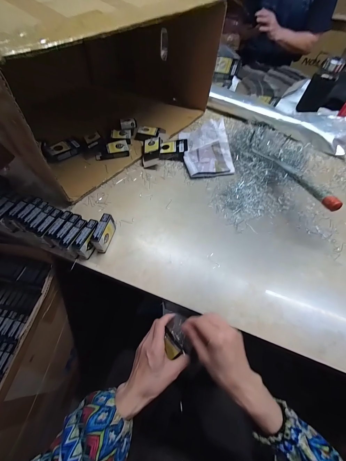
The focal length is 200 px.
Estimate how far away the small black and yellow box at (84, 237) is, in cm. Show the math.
Edge pixels: (97, 221), (75, 254)
Real size ≈ 8.6 cm
Size in pixels = √((97 − 75)² + (254 − 221)²) = 40 px
Depth = focal length × real size ÷ size in pixels = 200 × 8.6 ÷ 40 = 43.0 cm
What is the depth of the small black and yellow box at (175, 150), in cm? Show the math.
Edge pixels: (160, 150), (187, 150)
Real size ≈ 8.7 cm
Size in pixels = 187 − 160 = 27 px
Depth = focal length × real size ÷ size in pixels = 200 × 8.7 ÷ 27 = 64.4 cm
